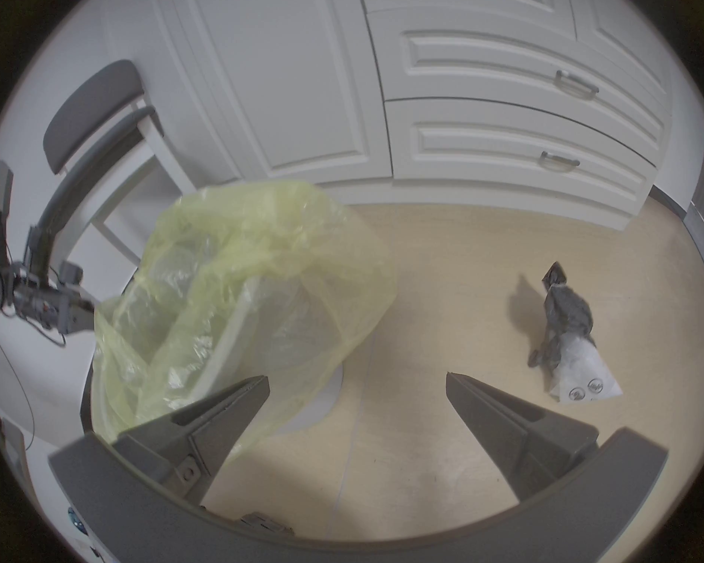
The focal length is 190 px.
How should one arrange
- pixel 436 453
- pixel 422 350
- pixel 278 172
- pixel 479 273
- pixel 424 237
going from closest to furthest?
pixel 436 453
pixel 422 350
pixel 479 273
pixel 424 237
pixel 278 172

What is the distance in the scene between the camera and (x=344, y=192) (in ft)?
1.682

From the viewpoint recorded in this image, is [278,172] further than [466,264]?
Yes

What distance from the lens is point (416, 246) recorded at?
1.326 feet

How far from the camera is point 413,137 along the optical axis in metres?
0.339

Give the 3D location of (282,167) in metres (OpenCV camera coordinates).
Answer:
(-0.194, -0.316, 0.476)

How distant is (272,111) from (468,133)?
432 millimetres

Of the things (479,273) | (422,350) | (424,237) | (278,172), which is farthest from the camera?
(278,172)

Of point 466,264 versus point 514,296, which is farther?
point 466,264

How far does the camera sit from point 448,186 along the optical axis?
16.42 inches

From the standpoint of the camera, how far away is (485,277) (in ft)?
1.052

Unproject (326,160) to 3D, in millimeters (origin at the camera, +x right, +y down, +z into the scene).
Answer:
(-65, -305, 438)

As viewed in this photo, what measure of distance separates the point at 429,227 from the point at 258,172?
504 millimetres

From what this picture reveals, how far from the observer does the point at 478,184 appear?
0.385m

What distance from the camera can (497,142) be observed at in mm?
287

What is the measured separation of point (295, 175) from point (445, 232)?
0.420 m

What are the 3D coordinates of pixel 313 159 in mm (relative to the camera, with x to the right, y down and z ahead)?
(-98, -312, 440)

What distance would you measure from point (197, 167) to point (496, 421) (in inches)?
33.71

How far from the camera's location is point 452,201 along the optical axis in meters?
0.451

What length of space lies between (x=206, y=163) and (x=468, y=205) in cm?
80.9

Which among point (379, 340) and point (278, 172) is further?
point (278, 172)

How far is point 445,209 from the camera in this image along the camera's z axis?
1.486 feet

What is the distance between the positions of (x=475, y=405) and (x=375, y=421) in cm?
22.6
